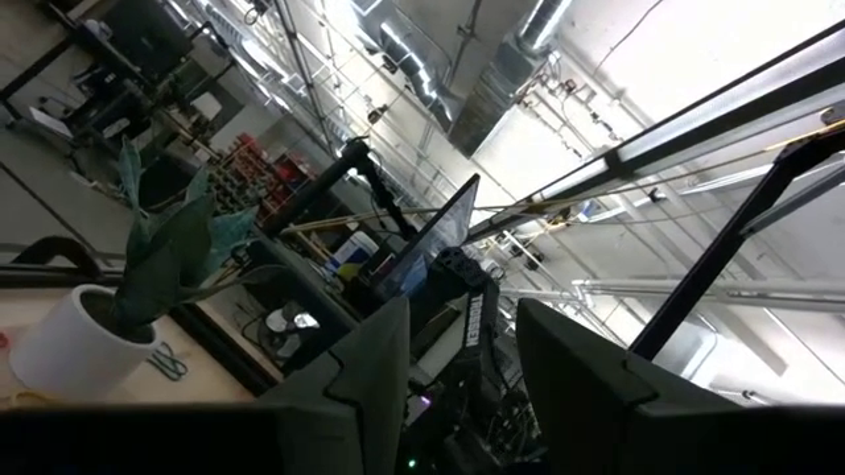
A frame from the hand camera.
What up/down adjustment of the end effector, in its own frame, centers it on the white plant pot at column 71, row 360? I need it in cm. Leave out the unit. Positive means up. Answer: -17.6
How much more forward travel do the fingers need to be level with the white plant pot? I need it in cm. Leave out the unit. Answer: 22.4
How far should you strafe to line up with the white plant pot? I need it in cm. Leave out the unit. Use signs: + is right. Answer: -33.0
